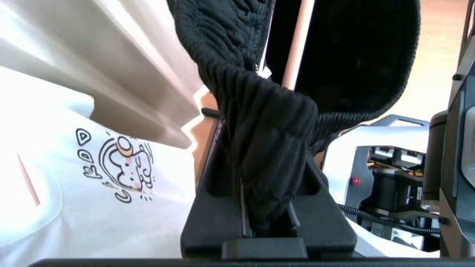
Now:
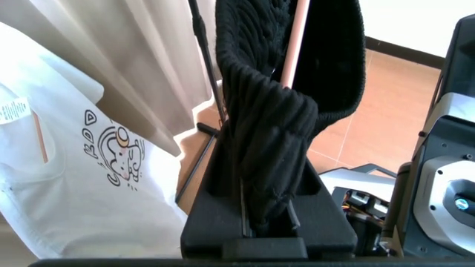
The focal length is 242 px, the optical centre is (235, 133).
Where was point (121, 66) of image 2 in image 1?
[106, 69]
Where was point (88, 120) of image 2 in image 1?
[82, 139]
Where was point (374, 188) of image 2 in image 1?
[398, 140]
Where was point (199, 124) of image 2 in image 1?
[204, 109]
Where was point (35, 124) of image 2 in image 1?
[19, 166]
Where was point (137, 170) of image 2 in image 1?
[149, 175]
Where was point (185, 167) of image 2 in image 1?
[199, 157]
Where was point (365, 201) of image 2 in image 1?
[390, 154]
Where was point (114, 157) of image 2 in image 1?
[120, 170]
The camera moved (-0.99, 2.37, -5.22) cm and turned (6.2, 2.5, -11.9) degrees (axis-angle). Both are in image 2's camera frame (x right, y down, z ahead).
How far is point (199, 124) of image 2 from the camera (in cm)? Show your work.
Match in image 1: (204, 109)
Lens distortion: small
Without the rotation = (204, 109) rotated by (-6.2, -2.5, 11.9) degrees = (196, 128)
Parallax in y = 128 - 124 = 4 px, too small to triangulate
Estimated depth: about 139.2 cm
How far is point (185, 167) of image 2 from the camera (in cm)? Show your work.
Match in image 1: (199, 157)
Lens distortion: small
Without the rotation = (199, 157) rotated by (-6.2, -2.5, 11.9) degrees = (181, 175)
Parallax in y = 175 - 167 = 8 px, too small to triangulate
Estimated depth: about 131.9 cm
